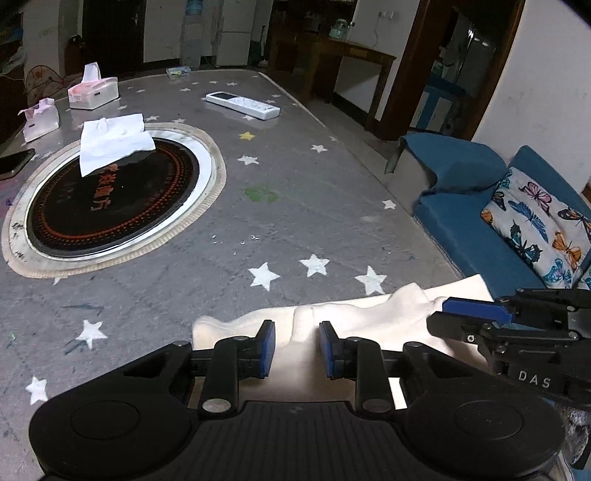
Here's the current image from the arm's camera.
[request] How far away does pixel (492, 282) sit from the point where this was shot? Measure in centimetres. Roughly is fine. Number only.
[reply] 74
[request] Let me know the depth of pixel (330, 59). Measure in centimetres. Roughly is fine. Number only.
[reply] 239
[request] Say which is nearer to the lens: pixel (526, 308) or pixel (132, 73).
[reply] pixel (526, 308)
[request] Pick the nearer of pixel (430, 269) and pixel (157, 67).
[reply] pixel (430, 269)
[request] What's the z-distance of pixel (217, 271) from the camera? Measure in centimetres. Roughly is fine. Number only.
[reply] 21
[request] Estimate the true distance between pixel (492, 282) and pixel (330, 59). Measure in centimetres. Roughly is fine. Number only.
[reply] 280
